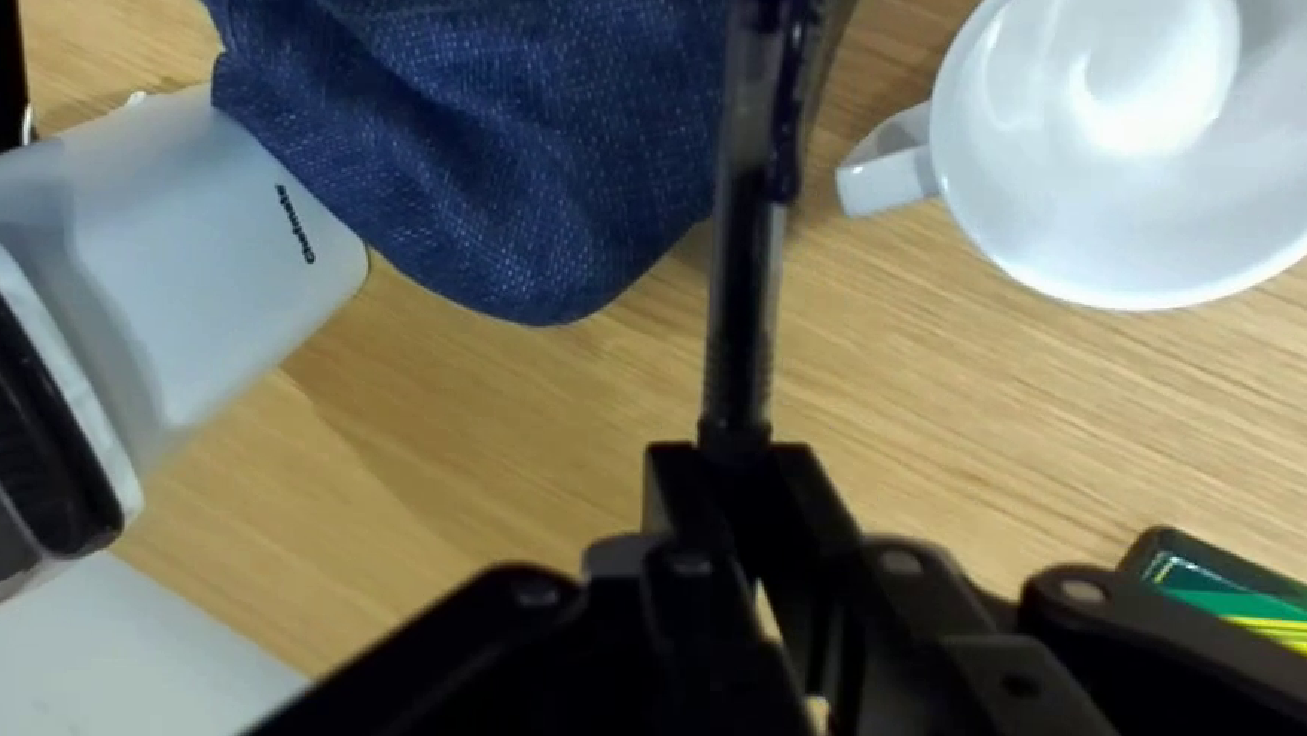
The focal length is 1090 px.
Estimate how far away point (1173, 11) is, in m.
0.299
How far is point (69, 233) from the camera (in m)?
0.387
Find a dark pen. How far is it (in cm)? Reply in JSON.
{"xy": [756, 154], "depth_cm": 14.7}
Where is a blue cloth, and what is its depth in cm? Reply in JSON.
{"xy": [474, 81], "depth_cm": 38.5}
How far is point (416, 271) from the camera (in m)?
0.441
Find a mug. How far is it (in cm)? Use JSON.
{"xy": [1151, 124], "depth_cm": 31.3}
